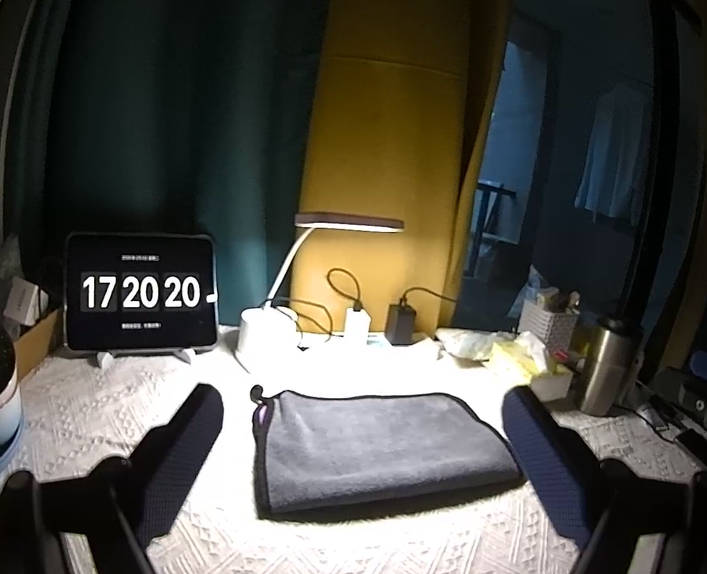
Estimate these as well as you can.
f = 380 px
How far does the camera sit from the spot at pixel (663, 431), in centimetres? 44.9 cm
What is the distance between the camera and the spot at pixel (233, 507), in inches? 11.7 in
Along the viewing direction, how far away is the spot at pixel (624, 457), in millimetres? 404 mm
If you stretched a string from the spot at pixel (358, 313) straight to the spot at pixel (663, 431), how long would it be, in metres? 0.595 m
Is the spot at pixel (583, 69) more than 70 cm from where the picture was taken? yes
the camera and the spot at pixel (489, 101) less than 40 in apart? yes
